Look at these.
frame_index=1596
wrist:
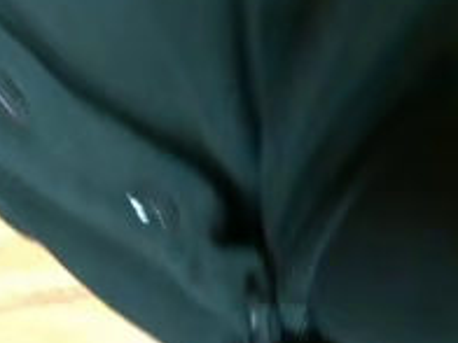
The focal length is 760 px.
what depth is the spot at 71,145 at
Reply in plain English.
Around 0.234 m.
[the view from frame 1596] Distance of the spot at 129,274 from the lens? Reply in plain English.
Estimated at 0.247 m.
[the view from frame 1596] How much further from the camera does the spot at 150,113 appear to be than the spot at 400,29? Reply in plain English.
I'd say 0.034 m.
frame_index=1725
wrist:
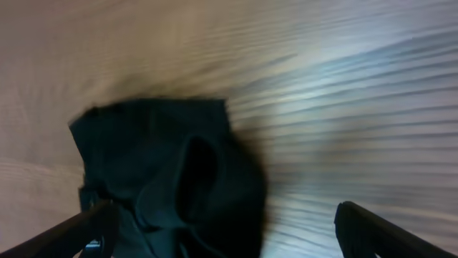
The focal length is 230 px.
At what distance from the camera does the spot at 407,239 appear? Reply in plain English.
It's roughly 0.062 m from the lens.
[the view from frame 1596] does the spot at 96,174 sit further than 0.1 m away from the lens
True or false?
True.
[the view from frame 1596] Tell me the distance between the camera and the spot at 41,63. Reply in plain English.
Maybe 0.230 m.
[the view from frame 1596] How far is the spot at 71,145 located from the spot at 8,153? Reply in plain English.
Close to 0.026 m.
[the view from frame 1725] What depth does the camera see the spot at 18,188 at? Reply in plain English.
Maybe 0.400 m.
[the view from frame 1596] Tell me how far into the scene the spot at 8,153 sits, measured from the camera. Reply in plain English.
Looks like 0.248 m.
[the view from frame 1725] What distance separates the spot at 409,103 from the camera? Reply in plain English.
0.158 m.
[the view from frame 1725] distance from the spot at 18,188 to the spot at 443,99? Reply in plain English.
Roughly 0.576 m.
